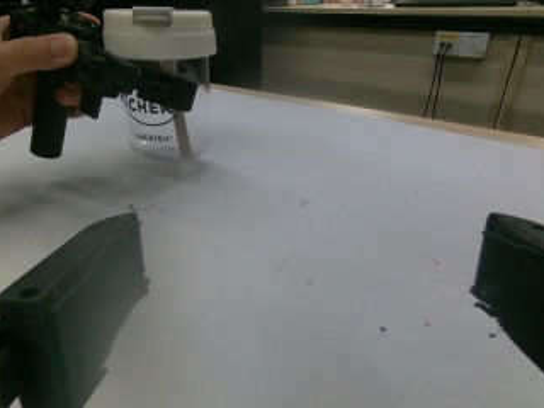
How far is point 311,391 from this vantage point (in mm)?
150

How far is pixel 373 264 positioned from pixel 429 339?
56 millimetres

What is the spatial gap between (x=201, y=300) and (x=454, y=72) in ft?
4.691

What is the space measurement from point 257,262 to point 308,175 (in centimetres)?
12.3

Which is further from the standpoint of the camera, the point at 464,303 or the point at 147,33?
the point at 147,33

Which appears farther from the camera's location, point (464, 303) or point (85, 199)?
point (85, 199)

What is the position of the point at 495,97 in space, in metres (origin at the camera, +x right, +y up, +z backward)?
(0.793, 0.377, -1.296)

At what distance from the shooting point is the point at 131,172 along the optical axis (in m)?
0.337

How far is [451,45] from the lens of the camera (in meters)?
1.280

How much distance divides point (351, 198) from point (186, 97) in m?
0.144

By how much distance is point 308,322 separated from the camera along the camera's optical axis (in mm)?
181

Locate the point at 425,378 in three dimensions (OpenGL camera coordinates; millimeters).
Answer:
(65, -73, -153)

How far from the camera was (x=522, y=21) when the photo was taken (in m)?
1.156

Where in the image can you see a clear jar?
(164, 131)

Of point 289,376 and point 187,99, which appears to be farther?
point 187,99

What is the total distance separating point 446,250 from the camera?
22.6 cm

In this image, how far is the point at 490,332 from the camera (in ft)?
0.564

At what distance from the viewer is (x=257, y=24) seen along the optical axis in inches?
52.90
